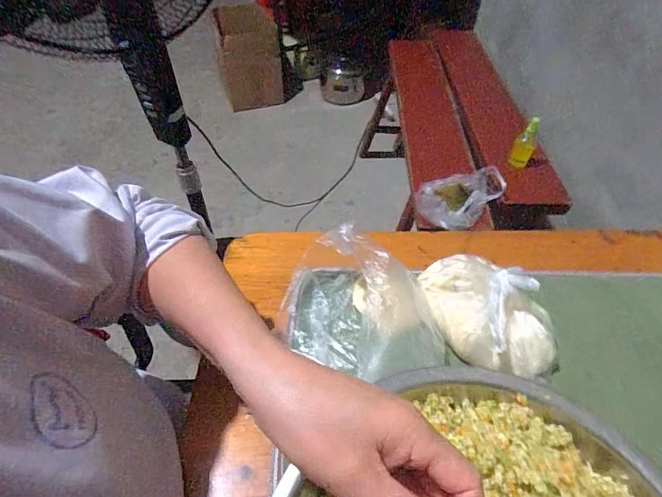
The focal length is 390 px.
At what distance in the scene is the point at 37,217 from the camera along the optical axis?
232 millimetres

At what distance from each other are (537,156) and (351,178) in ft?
3.32

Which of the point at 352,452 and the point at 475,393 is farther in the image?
the point at 475,393

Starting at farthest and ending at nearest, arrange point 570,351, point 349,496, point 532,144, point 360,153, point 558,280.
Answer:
point 360,153 → point 532,144 → point 558,280 → point 570,351 → point 349,496

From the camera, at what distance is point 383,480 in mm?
178

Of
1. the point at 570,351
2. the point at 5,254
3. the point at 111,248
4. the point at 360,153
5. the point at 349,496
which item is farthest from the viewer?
the point at 360,153

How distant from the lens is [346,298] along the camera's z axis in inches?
17.38

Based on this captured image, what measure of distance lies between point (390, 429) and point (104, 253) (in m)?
0.21

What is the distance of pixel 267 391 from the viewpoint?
200 millimetres

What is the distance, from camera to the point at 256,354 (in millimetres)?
213

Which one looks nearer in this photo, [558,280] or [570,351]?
[570,351]

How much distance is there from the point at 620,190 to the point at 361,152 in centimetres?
119.8

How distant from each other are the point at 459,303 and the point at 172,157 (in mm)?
748

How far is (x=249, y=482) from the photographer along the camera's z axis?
33.4 centimetres

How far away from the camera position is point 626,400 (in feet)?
1.23

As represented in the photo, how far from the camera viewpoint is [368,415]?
0.19 m

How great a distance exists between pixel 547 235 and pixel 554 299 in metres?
0.13

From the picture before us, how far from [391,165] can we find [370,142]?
180 millimetres

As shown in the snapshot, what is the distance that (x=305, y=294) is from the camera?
45.1cm

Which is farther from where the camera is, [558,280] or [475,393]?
[558,280]

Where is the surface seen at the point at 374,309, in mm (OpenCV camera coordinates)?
(39, 54, 348)

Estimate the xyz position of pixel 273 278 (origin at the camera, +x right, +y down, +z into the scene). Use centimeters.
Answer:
(-7.1, 3.7, 48.3)

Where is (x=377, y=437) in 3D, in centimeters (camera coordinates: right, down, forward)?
(2.2, 9.0, 18.6)
